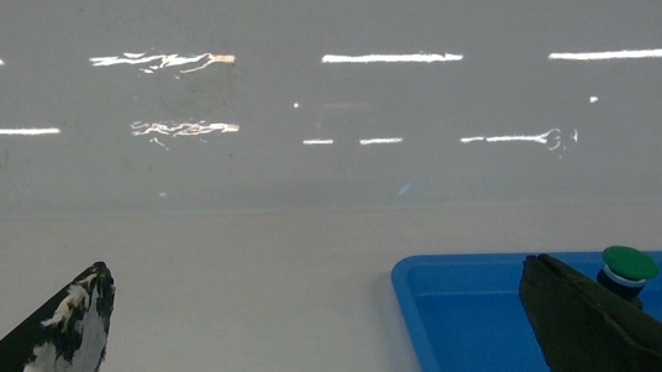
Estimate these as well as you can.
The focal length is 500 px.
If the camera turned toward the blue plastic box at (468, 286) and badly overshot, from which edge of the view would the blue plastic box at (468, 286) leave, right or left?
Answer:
left
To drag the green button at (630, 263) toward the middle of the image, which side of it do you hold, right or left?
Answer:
left
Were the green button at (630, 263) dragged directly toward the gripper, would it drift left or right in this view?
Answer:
left
